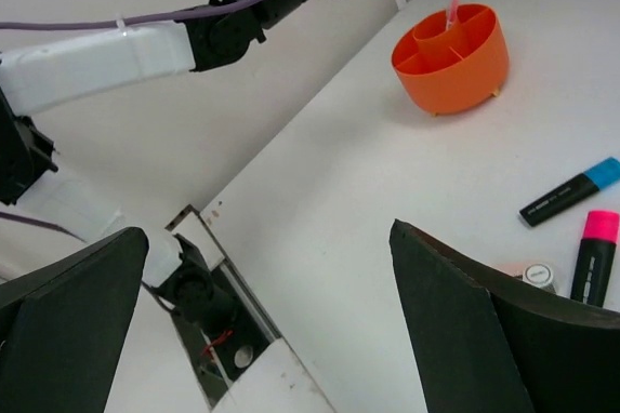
[request] With y measured downward from the top of the image, whose center has the higher y number, the blue-capped highlighter at column 610, row 170 or the pink-capped highlighter at column 598, row 242? Format: JSON
[reply] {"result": "the pink-capped highlighter"}
[request] I want to add a text label beside the blue-capped highlighter at column 610, row 170 on its side facing the gripper. Should it go to the left or right of the blue-capped highlighter at column 610, row 170? Format: JSON
[reply] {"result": "left"}
[request] If the camera pans left, will the blue-capped highlighter at column 610, row 170 drift toward the middle of the frame? Format: JSON
[reply] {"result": "no"}
